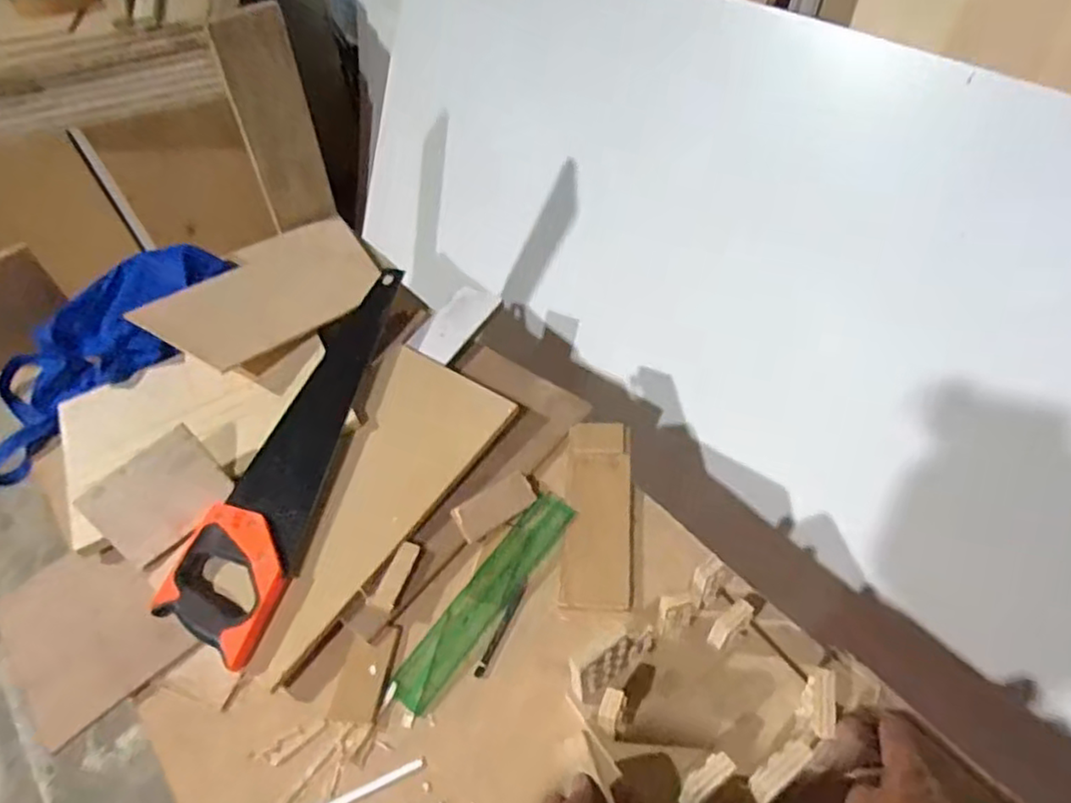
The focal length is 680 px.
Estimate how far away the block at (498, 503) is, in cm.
75.7
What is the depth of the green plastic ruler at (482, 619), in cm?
70.7
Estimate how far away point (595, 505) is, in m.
0.73
